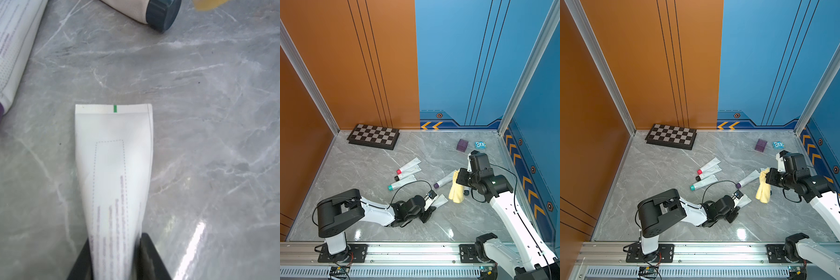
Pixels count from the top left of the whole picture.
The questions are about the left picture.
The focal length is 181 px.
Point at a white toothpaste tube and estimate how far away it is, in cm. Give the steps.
Pixel: (116, 178)
Opposite edges: (83, 205), (145, 204)
Size in pixels = √((145 - 83)² + (205 - 204)²) = 62 px
True size ≈ 3.3 cm
Depth = focal length × true size / size in pixels = 181 × 3.3 / 62 = 9.6 cm
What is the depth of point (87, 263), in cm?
7.3
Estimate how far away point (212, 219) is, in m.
0.107
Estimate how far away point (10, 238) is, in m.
0.093
